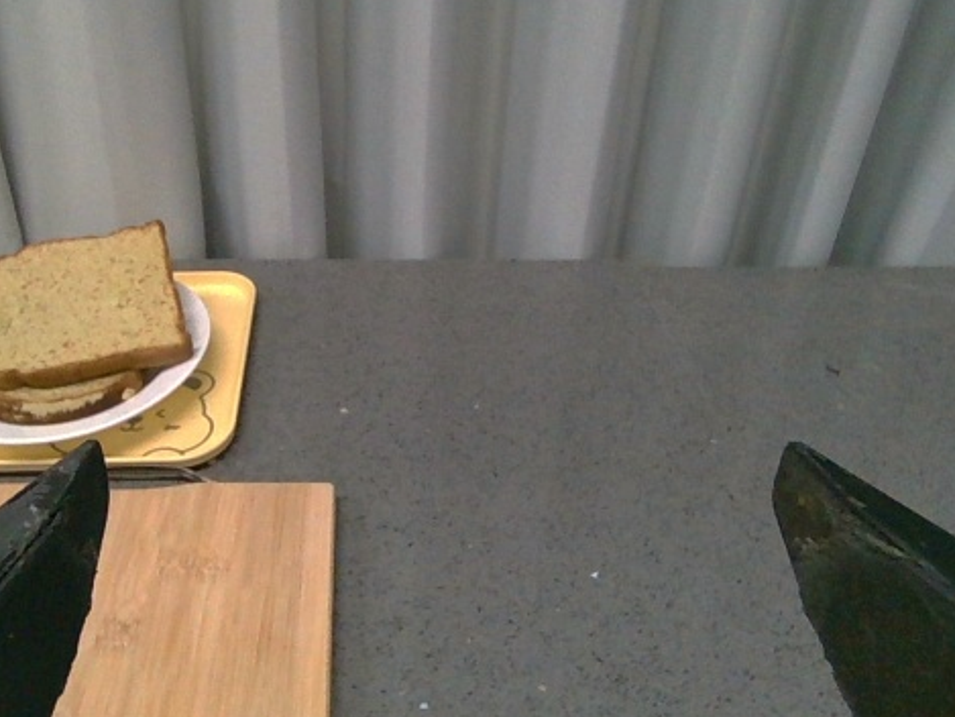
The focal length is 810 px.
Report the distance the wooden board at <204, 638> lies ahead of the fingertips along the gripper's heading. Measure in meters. approximately 0.166 meters
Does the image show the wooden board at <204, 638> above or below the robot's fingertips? below
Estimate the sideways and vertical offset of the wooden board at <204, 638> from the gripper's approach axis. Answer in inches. left: 3.1 inches, down: 10.4 inches
